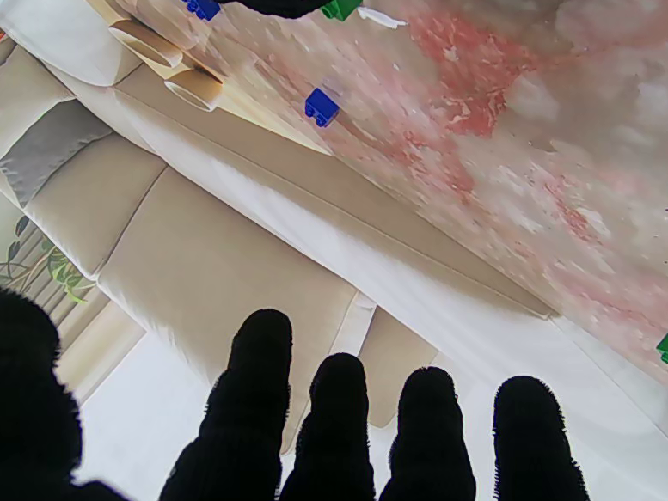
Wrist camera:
Compare the depth of the spot at <186, 38> and the spot at <466, 247>; which is closer to the camera?
spot at <466, 247>

Can you tell how far the spot at <9, 7> is from the camera in mm?
914

Judging from the image, how far is the spot at <186, 38> from the spot at <401, 320> in mm?
489

what depth is the spot at <635, 399> at
Answer in mm.
510

Quick check: how far is the spot at <9, 7> from the spot at <518, 312> in mm?
1096

Estimate the distance from the camera to the spot at <518, 312>. Answer in mm.
558

What's the length of the vector from the spot at <635, 399> to the spot at <531, 347> in mm?
111

Depth to the spot at <401, 320>, please. Answer in mm.
571

